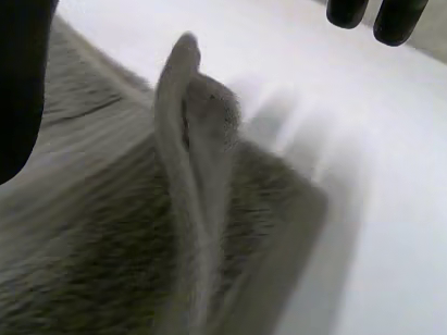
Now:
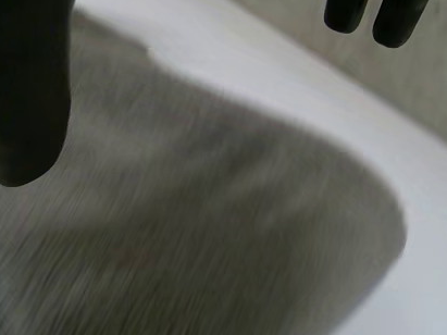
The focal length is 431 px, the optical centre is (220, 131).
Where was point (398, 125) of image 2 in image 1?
out of view
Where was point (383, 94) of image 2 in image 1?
out of view
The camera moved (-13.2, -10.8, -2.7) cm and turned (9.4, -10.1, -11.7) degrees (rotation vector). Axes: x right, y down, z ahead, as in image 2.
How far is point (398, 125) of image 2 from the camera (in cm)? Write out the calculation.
Match in image 1: out of view, so can't triangulate
Depth by eye ≈ 58.6 cm
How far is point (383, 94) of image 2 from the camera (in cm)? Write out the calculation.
Match in image 1: out of view, so can't triangulate
Depth by eye ≈ 65.6 cm
